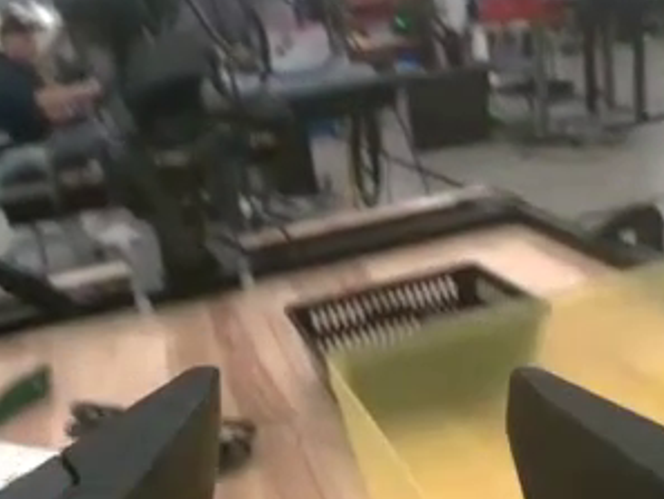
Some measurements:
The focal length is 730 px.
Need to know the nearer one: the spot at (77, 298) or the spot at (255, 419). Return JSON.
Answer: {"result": "spot at (255, 419)"}
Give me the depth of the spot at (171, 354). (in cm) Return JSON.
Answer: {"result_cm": 62}
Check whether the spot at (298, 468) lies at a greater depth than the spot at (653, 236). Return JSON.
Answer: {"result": false}
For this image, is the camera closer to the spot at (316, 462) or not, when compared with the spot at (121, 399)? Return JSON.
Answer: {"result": true}
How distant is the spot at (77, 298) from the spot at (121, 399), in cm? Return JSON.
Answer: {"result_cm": 21}
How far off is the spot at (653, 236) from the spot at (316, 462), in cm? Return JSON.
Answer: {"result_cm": 43}
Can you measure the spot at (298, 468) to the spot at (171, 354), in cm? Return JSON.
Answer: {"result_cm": 22}
